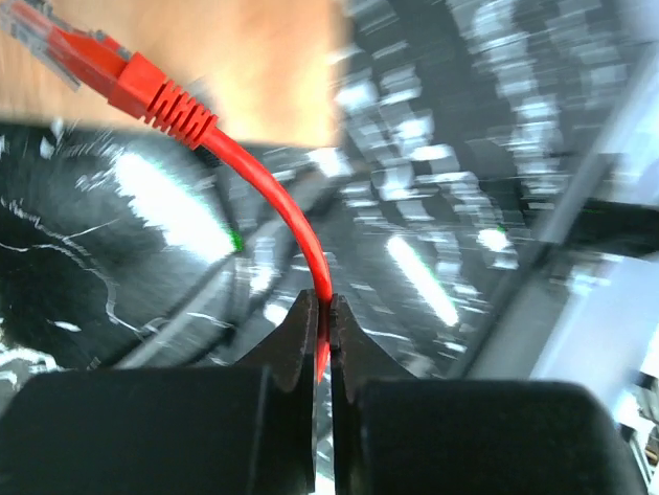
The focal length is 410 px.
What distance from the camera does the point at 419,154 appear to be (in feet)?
1.083

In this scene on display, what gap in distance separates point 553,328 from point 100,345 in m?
0.514

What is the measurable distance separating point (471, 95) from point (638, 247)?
265 millimetres

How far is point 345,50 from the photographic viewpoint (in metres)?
0.274

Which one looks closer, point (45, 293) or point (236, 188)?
point (45, 293)

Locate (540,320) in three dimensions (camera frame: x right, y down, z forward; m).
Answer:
(0.257, 0.089, 0.492)

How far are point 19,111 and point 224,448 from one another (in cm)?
19.7

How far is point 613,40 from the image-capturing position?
0.497 m

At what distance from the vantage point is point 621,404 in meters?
0.734

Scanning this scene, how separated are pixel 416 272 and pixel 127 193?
0.233m

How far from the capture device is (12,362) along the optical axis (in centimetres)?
19.2

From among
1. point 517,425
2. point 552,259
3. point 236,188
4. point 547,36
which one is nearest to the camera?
point 517,425

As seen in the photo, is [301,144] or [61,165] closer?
[61,165]

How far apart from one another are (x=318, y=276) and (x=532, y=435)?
3.75 inches

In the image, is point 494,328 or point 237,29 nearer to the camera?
point 237,29

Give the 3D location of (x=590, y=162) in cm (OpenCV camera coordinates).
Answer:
(33.2, -10.8, 51.3)

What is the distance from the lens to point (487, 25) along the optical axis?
1.164ft

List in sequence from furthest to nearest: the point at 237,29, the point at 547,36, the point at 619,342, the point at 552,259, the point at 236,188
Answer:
the point at 619,342
the point at 552,259
the point at 547,36
the point at 236,188
the point at 237,29

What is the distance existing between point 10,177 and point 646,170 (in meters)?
0.783

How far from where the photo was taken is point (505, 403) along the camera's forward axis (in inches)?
1.55

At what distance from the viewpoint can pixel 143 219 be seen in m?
0.217

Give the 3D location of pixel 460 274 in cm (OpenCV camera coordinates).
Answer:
(12.5, 2.6, 38.7)

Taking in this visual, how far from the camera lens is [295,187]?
10.54 inches
